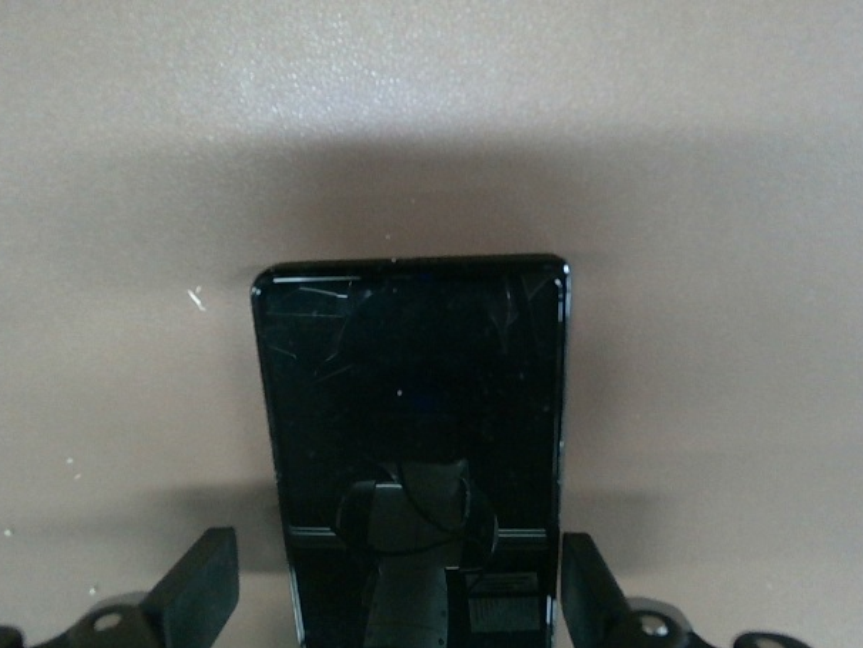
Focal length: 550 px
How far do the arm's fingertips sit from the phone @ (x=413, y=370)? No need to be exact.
7 cm
